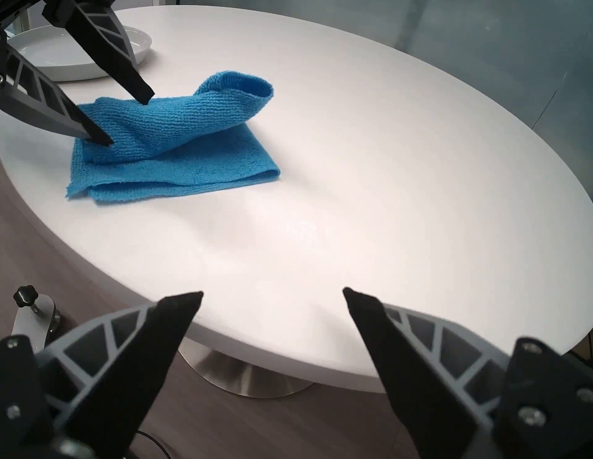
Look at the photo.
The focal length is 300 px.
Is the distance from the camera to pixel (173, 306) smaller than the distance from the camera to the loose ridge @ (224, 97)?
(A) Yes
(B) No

(A) Yes

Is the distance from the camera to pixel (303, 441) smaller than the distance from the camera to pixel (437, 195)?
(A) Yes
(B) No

(B) No

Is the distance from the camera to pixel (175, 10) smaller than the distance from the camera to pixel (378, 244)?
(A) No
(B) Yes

(A) No

